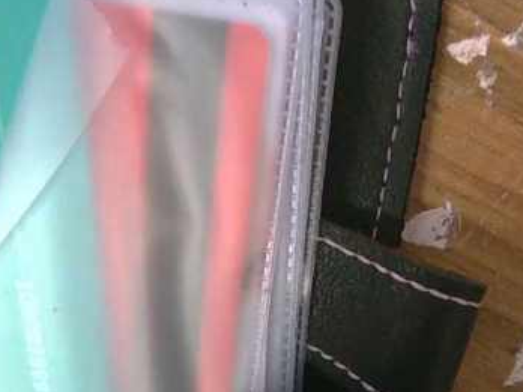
Guess how far the black card holder at <375, 75> is from the lens.
A. 8.3 cm B. 2.4 cm C. 4.5 cm
Answer: A. 8.3 cm
How far from the camera would you say the red card at <239, 194> is?
A. 7.8 cm B. 5.3 cm
Answer: A. 7.8 cm
I want to know how far the spot at <393, 6> is from the camera.
A. 14.9 cm B. 8.2 cm C. 27.1 cm
Answer: B. 8.2 cm
What distance separates the spot at <196, 35> from the camera?
A. 4.6 cm B. 12.4 cm C. 7.6 cm D. 2.8 cm
Answer: C. 7.6 cm
Tell me how far into the scene the spot at <326, 184> sits, measured from the camera.
A. 5.2 cm B. 14.1 cm C. 8.6 cm D. 23.2 cm
Answer: C. 8.6 cm
does the spot at <251, 55> sit further than 3 cm away from the lens
A. Yes B. No
Answer: A. Yes
